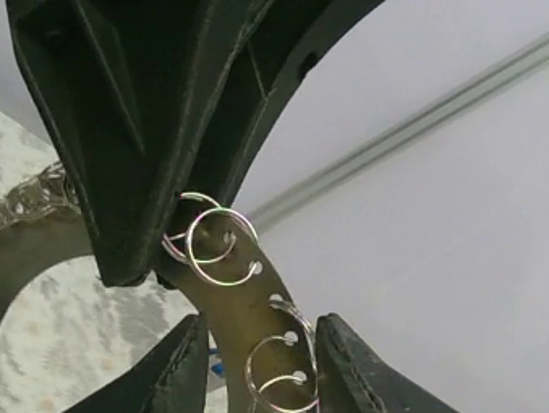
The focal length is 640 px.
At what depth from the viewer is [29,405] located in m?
0.569

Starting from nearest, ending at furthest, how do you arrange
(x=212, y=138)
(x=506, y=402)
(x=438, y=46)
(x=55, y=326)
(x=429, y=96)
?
1. (x=212, y=138)
2. (x=55, y=326)
3. (x=506, y=402)
4. (x=438, y=46)
5. (x=429, y=96)

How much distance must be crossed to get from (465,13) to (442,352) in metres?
0.458

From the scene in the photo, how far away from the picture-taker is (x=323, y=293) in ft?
3.172

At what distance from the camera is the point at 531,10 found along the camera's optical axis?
89.9 cm

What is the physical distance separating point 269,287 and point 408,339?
2.342 feet

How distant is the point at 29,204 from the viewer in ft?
0.655

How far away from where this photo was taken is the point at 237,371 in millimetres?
173

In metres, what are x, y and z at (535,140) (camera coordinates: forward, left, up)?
(0.887, -0.361, 0.091)

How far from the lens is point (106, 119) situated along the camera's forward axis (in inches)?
6.97

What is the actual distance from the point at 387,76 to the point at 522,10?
0.659 feet

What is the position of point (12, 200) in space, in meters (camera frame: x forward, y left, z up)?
(0.202, 0.084, 0.002)

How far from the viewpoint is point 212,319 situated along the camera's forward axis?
0.177 m

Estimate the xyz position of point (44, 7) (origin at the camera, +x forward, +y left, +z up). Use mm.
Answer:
(171, 61, 53)

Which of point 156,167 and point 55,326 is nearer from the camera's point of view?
point 156,167

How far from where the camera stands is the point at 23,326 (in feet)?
2.019

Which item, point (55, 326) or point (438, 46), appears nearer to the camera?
point (55, 326)

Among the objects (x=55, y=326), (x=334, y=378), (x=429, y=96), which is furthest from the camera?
(x=429, y=96)

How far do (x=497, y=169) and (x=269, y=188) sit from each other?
0.361m

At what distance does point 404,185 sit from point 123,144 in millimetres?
840

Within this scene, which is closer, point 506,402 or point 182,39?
point 182,39

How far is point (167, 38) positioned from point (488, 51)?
85.6cm

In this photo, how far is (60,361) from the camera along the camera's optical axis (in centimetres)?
63.3
